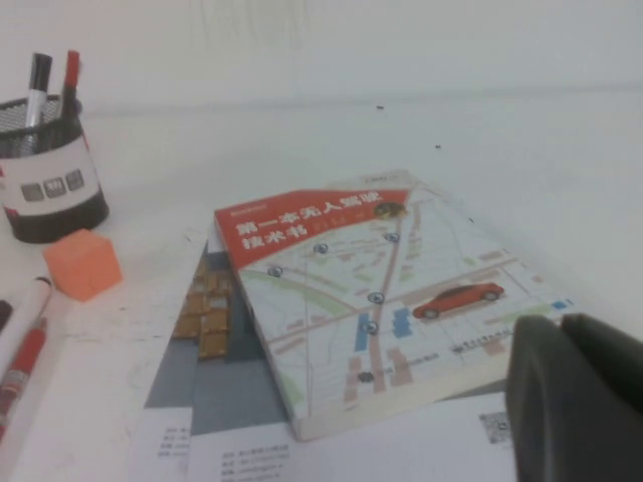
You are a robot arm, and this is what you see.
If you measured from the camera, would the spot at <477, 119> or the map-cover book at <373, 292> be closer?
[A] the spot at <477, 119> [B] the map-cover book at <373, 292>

[B] the map-cover book at <373, 292>

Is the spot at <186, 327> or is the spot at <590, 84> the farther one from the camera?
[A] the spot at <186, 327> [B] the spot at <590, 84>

[B] the spot at <590, 84>

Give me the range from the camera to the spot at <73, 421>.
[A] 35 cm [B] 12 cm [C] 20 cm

[A] 35 cm

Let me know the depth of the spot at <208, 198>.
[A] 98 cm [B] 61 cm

[B] 61 cm

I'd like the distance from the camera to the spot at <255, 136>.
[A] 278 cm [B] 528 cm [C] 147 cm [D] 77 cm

[D] 77 cm

